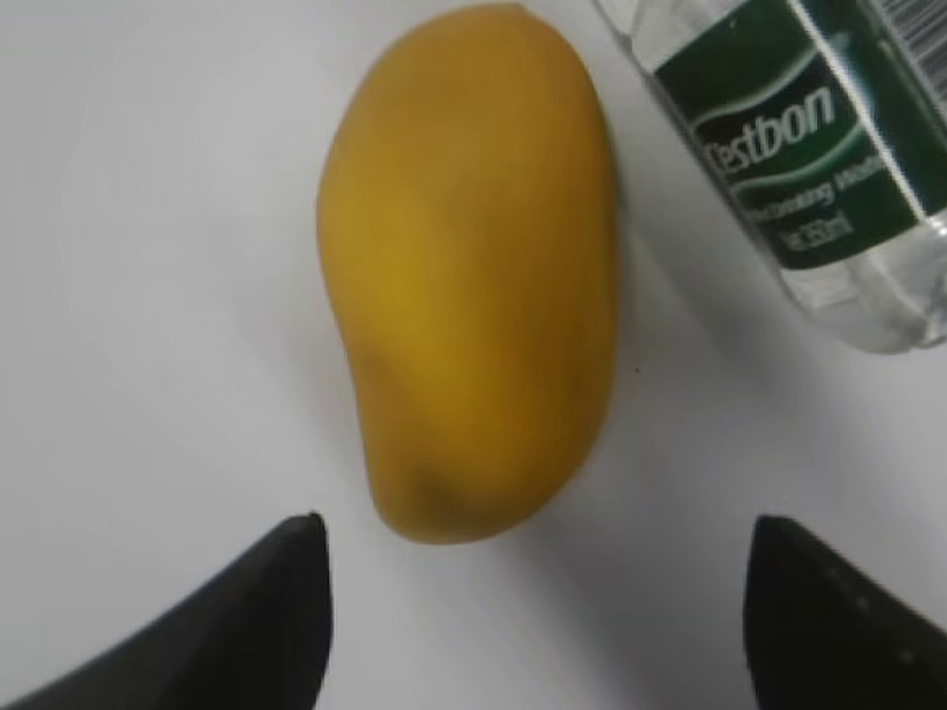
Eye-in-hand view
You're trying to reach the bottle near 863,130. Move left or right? right
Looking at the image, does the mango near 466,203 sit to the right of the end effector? no
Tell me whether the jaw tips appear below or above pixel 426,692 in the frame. above
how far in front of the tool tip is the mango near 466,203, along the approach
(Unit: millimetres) about 53 millimetres
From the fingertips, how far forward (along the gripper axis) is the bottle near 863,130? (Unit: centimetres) about 5.6 centimetres
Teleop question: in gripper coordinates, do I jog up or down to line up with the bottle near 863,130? up
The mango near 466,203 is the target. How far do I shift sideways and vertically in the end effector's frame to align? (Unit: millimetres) left 13 millimetres, up 49 millimetres
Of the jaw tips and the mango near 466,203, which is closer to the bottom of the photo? the jaw tips
